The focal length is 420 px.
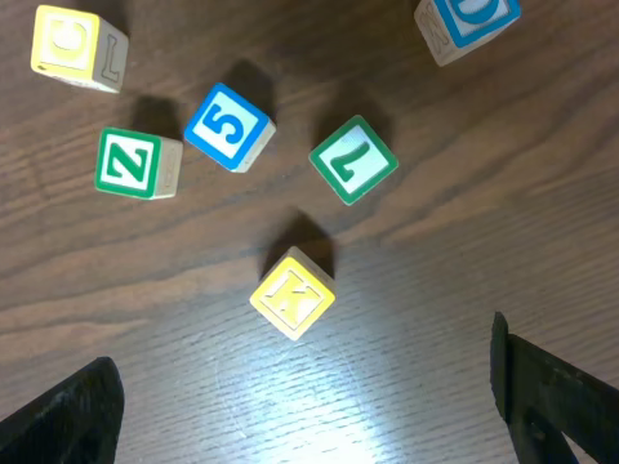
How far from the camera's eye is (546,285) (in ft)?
0.74

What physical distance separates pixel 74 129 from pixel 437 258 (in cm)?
20.8

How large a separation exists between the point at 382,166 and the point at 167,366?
0.16m

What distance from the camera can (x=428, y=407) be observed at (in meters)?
0.23

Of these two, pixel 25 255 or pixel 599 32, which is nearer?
pixel 599 32

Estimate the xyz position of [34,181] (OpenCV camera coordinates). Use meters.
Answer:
(-0.153, -0.028, 0.226)

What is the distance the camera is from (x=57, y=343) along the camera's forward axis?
0.24 meters

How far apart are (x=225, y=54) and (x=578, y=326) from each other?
236 millimetres

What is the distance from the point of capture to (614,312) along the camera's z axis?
0.738 feet

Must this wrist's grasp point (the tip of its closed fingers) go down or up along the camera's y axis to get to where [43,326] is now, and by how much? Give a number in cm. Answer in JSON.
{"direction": "down", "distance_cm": 2.1}

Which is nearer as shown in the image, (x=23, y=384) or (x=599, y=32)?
(x=599, y=32)

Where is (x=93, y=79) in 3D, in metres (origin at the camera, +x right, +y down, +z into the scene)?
(-0.101, -0.072, 0.190)

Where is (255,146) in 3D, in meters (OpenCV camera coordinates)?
(-0.025, -0.040, 0.194)

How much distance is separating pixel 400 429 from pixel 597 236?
0.484ft

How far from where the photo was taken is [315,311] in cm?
19.8

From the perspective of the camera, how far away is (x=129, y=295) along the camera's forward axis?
9.13 inches

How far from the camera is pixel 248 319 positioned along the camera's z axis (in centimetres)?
23.2

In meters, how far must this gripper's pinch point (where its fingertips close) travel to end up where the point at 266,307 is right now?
0.10

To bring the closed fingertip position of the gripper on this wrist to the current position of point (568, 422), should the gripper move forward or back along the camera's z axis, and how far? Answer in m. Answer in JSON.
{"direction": "back", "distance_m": 0.024}

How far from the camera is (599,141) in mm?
216

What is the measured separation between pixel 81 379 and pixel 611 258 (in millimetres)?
247

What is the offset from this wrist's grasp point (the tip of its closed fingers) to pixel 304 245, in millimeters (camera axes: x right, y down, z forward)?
(1, -27, 131)

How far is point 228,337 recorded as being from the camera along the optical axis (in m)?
0.23

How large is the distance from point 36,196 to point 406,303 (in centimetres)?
21.3
